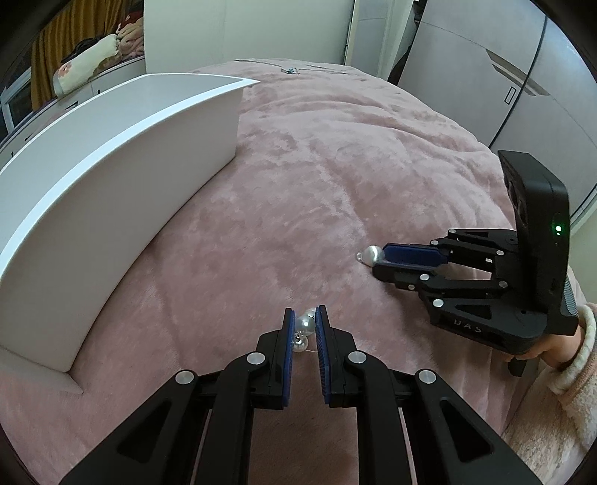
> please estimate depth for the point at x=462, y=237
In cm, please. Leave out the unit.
17.3
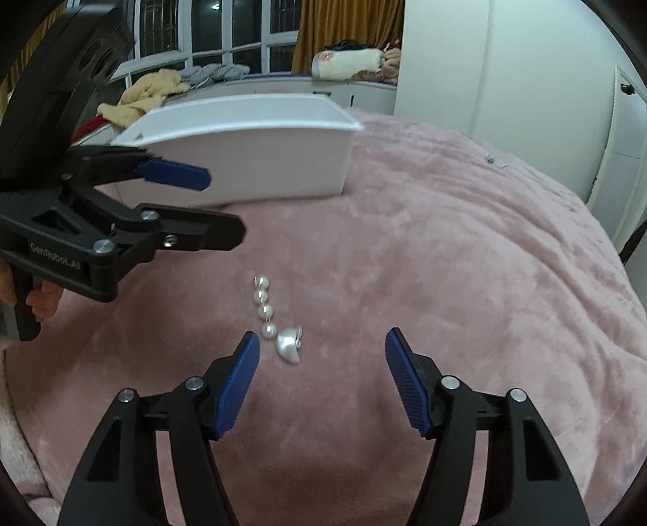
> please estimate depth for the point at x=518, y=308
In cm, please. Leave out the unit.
17.8
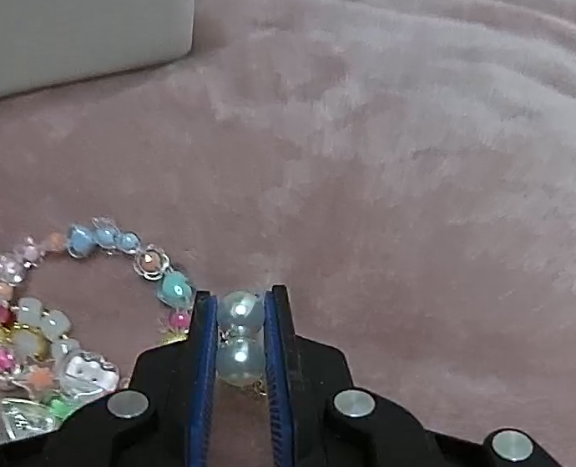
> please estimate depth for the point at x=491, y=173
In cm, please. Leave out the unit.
20.4
